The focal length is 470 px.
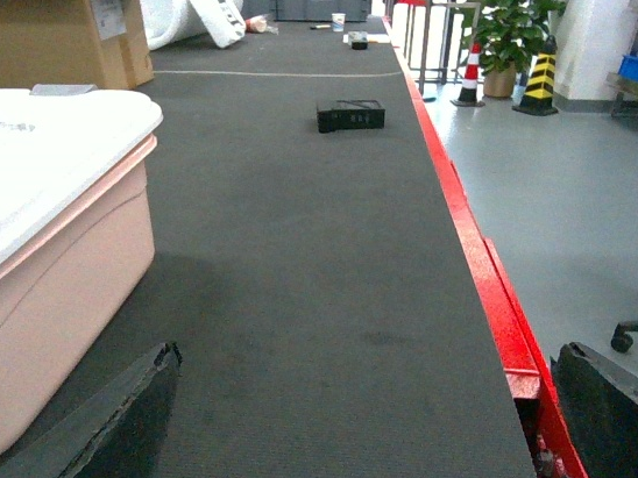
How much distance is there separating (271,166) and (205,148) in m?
0.161

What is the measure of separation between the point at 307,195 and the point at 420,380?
1.217 ft

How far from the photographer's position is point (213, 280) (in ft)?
1.606

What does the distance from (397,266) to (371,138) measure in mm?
455

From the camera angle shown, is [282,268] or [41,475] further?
[282,268]

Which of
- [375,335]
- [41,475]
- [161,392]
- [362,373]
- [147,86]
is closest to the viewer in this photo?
[41,475]

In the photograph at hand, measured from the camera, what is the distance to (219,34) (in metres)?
1.895

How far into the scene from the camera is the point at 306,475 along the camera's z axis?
0.988ft

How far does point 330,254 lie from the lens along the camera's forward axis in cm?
53.9

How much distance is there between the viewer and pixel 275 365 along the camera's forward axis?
385 millimetres

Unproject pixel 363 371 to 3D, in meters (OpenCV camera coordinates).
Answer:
(0.036, 0.108, 0.378)

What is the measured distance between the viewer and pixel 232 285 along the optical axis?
483 mm

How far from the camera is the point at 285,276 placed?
19.65 inches

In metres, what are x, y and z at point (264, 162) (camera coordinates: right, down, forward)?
(-0.093, -0.130, 0.803)

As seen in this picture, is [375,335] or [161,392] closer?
[161,392]

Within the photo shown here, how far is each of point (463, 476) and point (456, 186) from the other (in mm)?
488

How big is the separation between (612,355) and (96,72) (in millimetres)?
1732

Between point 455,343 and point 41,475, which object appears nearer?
point 41,475

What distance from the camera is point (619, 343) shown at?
1.518 m

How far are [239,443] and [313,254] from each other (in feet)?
0.840

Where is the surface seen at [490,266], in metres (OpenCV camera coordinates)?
(0.190, 0.032, 0.519)

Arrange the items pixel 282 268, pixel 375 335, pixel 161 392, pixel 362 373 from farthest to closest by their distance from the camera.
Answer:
pixel 282 268 → pixel 375 335 → pixel 362 373 → pixel 161 392

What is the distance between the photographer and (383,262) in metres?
0.523
